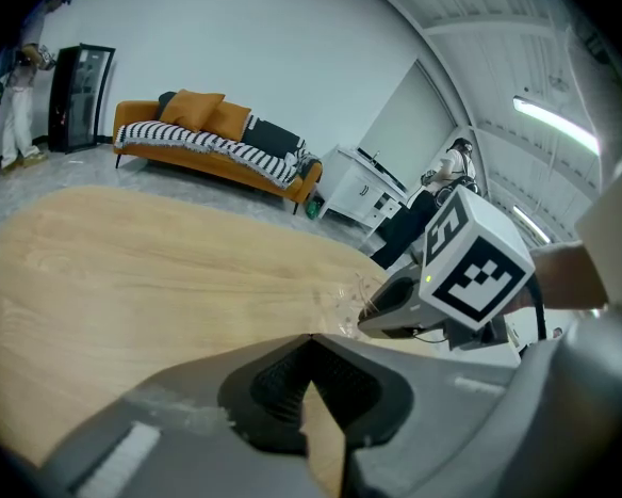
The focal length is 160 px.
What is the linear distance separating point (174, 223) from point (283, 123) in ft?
5.692

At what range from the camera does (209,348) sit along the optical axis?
137mm

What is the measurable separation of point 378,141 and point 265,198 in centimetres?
173.9

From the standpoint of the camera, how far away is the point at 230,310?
0.181 meters

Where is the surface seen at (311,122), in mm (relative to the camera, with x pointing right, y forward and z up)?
(16, 1471, 1354)

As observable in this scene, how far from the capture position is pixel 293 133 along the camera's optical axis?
1476 millimetres

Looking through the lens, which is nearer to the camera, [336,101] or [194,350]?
[194,350]

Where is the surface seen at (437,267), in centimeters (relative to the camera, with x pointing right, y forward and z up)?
(8.9, 9.7, -1.2)

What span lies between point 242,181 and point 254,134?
0.620 m

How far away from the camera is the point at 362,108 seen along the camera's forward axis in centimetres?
146.4

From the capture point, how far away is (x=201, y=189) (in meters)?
1.080

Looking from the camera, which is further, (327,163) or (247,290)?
(327,163)

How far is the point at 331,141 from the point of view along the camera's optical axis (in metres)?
1.665

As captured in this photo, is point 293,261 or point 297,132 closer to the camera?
point 293,261

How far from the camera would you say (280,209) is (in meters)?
1.478

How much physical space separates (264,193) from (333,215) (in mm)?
967

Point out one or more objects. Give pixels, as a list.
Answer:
- cup [349, 302]

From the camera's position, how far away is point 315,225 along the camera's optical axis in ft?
5.315
